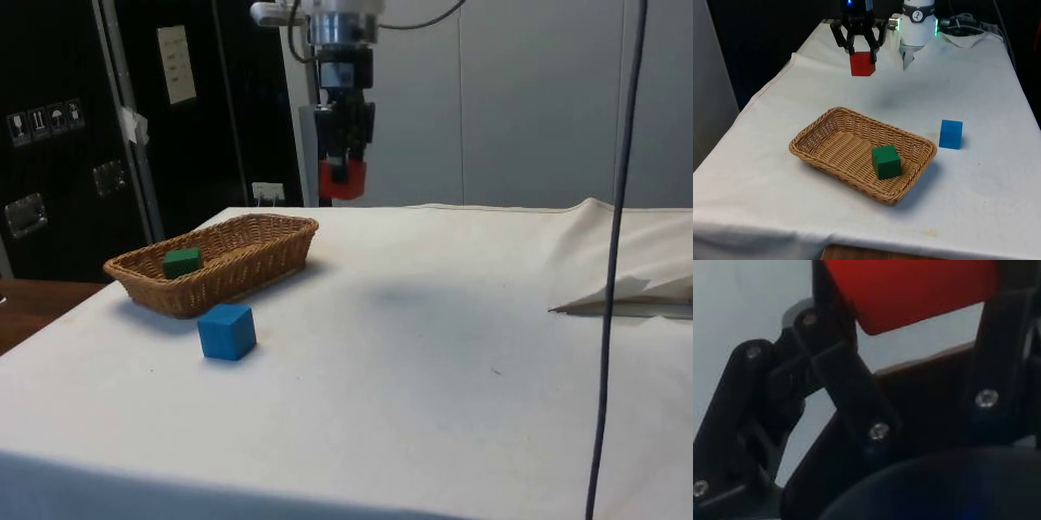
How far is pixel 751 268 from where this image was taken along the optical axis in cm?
46.0

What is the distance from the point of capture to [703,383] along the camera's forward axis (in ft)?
1.749

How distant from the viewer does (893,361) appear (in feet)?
1.669

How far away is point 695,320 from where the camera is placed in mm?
492

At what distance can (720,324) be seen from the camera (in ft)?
1.618

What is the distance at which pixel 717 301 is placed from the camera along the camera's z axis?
18.89 inches

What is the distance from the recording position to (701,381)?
0.531m

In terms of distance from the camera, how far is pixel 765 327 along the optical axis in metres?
0.493

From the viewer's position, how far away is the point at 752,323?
1.611 ft
